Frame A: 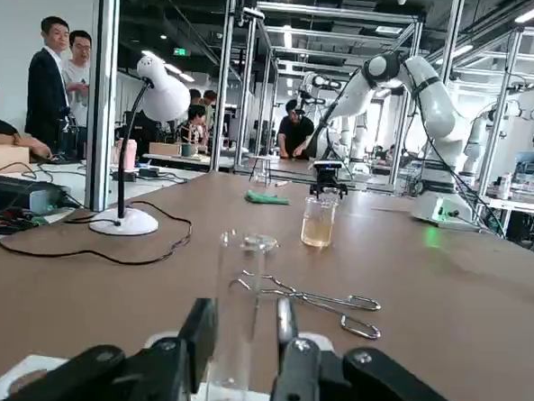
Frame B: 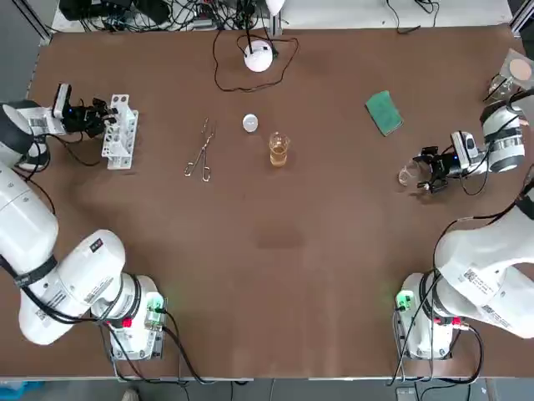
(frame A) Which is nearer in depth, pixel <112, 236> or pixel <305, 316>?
pixel <305, 316>

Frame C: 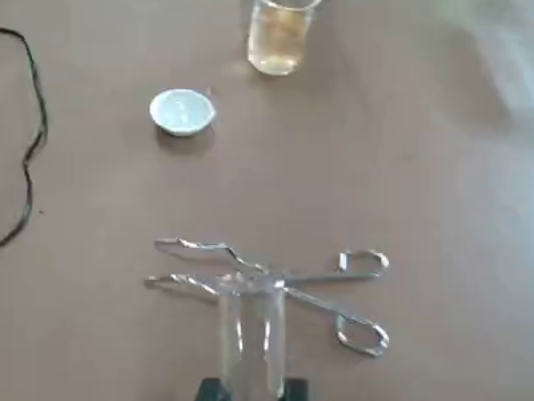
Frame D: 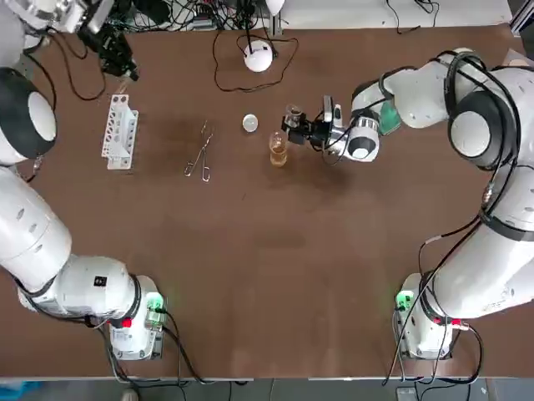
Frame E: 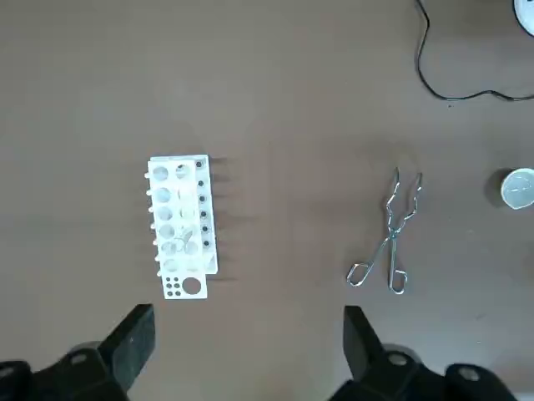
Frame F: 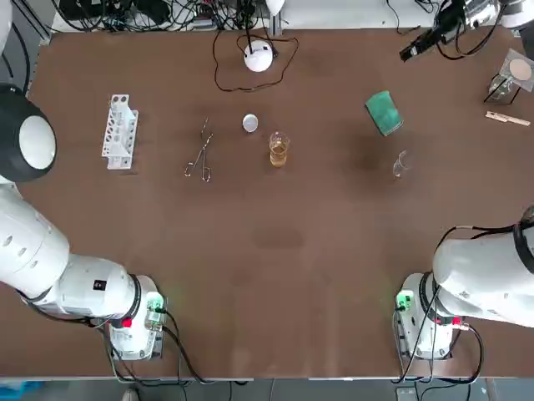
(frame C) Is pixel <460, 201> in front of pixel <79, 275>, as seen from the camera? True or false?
false

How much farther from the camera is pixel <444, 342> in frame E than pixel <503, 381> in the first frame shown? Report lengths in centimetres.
26.6 cm

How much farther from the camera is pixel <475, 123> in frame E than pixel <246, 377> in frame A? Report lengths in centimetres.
37.9 cm

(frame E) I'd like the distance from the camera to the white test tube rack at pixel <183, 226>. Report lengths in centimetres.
~49.4 cm

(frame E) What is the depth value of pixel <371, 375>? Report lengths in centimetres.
~9.0 cm

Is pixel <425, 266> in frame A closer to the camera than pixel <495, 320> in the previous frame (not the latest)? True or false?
false

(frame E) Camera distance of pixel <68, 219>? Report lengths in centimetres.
~59.8 cm

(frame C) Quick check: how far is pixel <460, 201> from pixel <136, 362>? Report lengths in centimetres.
~39.0 cm

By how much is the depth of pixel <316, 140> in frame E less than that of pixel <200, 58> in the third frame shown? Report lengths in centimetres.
11.6 cm

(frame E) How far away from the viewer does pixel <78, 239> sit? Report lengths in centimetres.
~60.7 cm

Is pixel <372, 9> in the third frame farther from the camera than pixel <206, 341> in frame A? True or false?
true

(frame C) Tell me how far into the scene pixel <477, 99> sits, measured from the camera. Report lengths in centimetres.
~69.9 cm

